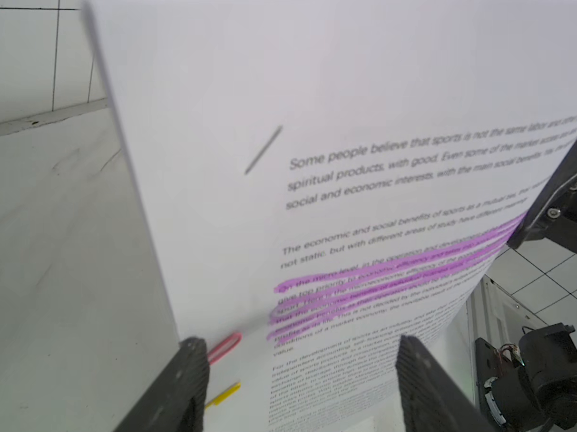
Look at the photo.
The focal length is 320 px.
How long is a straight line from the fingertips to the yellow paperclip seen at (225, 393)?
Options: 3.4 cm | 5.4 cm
5.4 cm

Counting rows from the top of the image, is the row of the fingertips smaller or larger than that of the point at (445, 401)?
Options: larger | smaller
smaller

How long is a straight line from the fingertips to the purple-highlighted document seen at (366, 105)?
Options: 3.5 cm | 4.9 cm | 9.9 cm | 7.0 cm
7.0 cm

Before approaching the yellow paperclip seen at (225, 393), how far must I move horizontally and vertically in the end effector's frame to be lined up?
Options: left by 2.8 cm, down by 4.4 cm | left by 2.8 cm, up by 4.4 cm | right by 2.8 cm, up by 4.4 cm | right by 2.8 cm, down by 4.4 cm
left by 2.8 cm, down by 4.4 cm

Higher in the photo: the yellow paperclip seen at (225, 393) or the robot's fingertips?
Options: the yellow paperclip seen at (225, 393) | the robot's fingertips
the robot's fingertips

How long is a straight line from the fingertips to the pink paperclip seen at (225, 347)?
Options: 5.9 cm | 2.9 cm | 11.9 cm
2.9 cm

